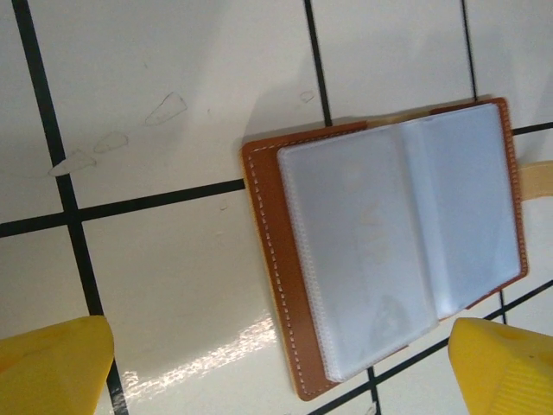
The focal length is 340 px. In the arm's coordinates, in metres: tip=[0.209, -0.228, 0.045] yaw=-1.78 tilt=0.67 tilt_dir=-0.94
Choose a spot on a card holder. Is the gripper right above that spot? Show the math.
Card holder: pixel (268, 259)
Spot straight below the gripper: (233, 303)
Gap right in the image ≈ 0.012 m
Gap up in the image ≈ 0.016 m
Image right, in the arm's axes = (cos(yaw), sin(yaw)) = (cos(-1.78), sin(-1.78)) = (-0.208, -0.978)
Image up, in the arm's axes = (-sin(yaw), cos(yaw)) = (0.978, -0.208)
Move = gap right × image right + gap up × image up = 0.012 × (-0.208, -0.978) + 0.016 × (0.978, -0.208) = (0.013, -0.015) m
Target = tip + move = (0.209, -0.228) + (0.013, -0.015) = (0.222, -0.243) m
Distance to move = √(0.013² + (-0.015)²) = 0.01985 m
Lined up (within 0.02 m)? 0.01985 < 0.02, so yes
